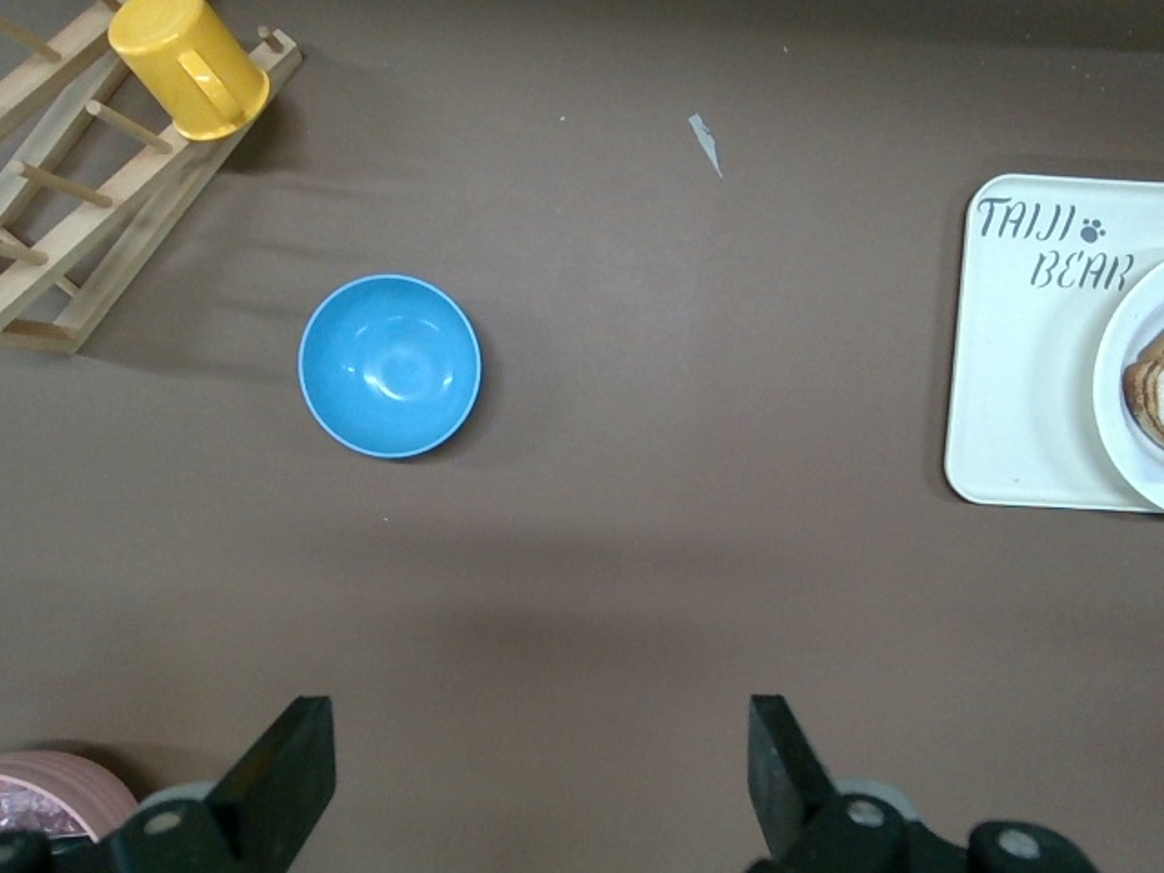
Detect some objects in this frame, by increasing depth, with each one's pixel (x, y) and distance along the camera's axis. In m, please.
- yellow mug: [210, 88]; 0.455 m
- pink bowl: [90, 793]; 0.529 m
- blue bowl: [390, 366]; 0.557 m
- wooden mug rack: [55, 290]; 0.560 m
- white tray: [1048, 260]; 0.567 m
- white plate: [1139, 319]; 0.569 m

